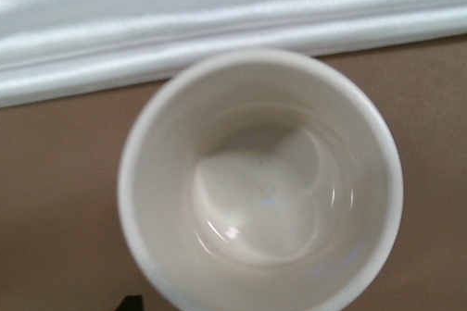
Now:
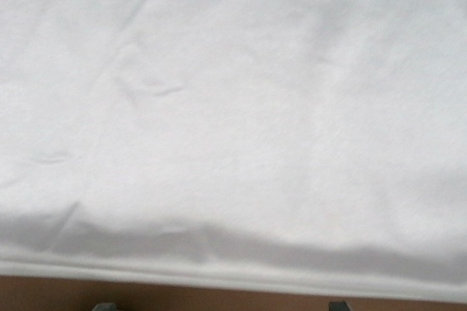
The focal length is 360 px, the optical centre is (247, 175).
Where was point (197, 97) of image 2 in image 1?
out of view
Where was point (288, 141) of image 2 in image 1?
out of view
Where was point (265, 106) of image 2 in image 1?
out of view
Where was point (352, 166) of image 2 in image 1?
out of view
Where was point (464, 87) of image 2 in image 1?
out of view
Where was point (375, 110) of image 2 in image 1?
out of view
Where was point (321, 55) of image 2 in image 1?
out of view
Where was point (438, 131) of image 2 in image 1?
out of view
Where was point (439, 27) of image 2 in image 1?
out of view
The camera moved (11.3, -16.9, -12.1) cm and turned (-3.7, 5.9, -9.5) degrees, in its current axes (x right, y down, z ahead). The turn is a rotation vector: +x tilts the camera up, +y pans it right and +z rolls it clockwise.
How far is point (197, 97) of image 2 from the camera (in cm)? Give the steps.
Match in image 1: out of view, so can't triangulate
Depth ≈ 32.2 cm
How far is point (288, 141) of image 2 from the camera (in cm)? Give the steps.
Match in image 1: out of view, so can't triangulate
Depth ≈ 32.0 cm
